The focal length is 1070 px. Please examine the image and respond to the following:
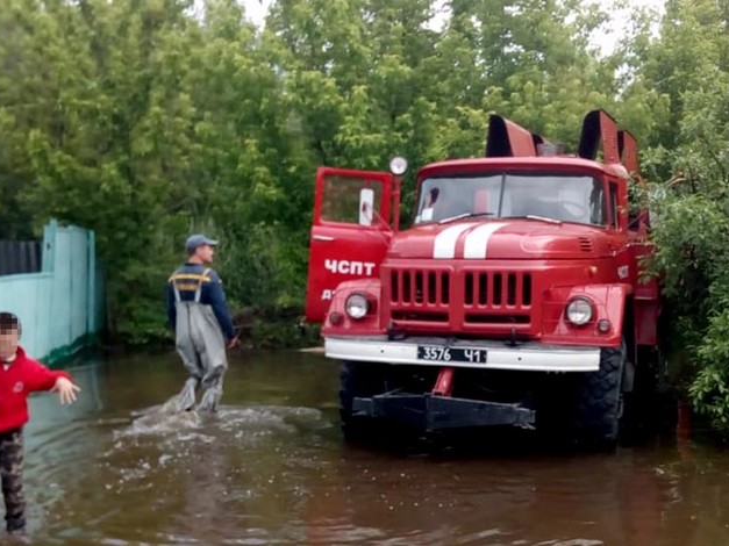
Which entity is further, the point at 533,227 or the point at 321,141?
the point at 321,141

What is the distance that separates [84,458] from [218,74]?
9.70 m

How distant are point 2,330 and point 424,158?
10906 mm

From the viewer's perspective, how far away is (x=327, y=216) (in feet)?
33.7

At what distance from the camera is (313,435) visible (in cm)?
964

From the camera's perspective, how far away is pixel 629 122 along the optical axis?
15065 millimetres

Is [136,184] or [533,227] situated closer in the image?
[533,227]

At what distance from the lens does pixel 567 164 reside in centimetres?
938

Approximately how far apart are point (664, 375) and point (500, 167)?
3.79 metres

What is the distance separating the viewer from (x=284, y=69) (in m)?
16.5

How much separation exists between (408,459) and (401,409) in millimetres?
590

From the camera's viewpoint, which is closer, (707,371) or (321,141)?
(707,371)

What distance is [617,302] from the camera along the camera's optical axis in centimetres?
825

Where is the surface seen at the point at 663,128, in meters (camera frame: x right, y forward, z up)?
(4.36, 15.61, 2.11)

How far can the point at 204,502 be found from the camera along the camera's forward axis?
281 inches

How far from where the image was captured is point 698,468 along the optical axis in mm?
8205

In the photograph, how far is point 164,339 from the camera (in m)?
18.1

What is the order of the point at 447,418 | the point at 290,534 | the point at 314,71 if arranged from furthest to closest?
the point at 314,71
the point at 447,418
the point at 290,534

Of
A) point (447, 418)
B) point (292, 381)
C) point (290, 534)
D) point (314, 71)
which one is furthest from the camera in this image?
point (314, 71)

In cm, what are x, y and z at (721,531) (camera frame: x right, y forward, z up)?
(213, 640, -155)

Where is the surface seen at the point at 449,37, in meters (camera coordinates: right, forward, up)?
(1.38, 17.39, 3.83)

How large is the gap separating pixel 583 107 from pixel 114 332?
8643 millimetres

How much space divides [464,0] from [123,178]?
659 centimetres
